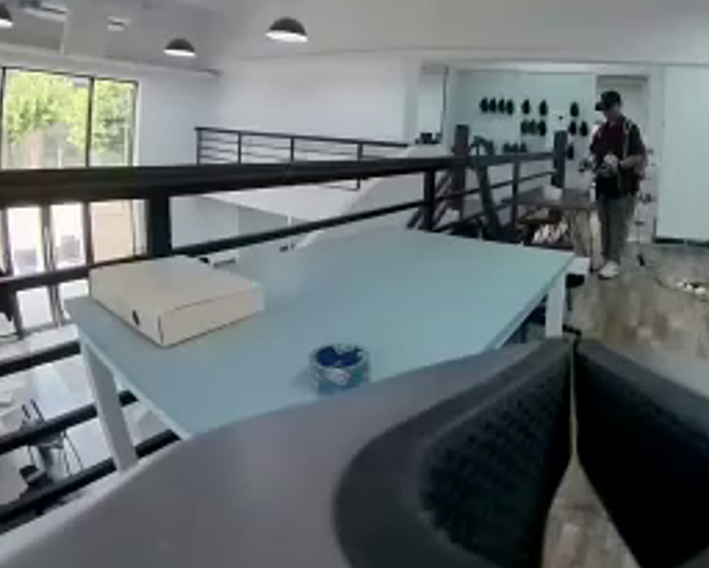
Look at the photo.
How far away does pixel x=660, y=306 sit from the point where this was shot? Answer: 2.43 meters.
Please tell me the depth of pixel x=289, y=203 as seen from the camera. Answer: 7.04 meters.
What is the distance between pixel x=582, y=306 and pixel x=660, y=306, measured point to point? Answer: 0.57 meters.
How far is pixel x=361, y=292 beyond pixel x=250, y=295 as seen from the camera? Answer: 0.15 meters.
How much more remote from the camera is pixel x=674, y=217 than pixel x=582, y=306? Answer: 1.06 meters.
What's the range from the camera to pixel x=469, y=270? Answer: 1.21 meters.
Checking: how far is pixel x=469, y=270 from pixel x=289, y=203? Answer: 6.10 meters.
